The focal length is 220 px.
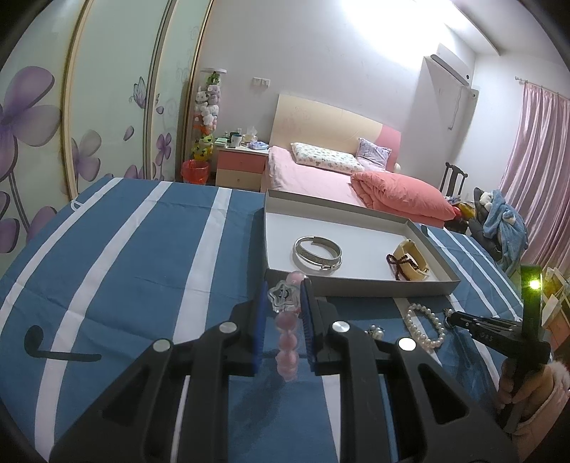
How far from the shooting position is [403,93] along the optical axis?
189.7cm

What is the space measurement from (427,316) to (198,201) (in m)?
0.416

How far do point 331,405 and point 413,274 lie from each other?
240mm

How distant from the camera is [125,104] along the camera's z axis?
784 mm

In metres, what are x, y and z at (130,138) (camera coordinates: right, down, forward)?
(-0.903, -0.553, 0.959)

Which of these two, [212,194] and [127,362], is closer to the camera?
[127,362]

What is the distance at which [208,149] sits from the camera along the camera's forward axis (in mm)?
1845

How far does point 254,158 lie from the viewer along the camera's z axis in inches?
72.97

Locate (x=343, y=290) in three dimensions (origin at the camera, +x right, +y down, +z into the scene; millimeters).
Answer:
(68, 67, 242)

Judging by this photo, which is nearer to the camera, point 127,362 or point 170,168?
point 127,362

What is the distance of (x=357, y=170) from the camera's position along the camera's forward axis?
1.861 metres

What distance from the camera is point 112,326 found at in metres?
0.143

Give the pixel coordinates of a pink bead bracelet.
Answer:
(287, 342)

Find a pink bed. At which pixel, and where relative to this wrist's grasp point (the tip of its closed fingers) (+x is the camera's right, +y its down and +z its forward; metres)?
(321, 178), offset (0.273, -0.443, 1.485)

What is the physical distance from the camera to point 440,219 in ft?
4.240

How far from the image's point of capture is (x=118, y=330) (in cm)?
14.4

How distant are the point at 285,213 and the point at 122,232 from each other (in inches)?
10.83

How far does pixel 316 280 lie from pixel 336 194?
127.3 cm

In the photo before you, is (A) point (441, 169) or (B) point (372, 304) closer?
(B) point (372, 304)
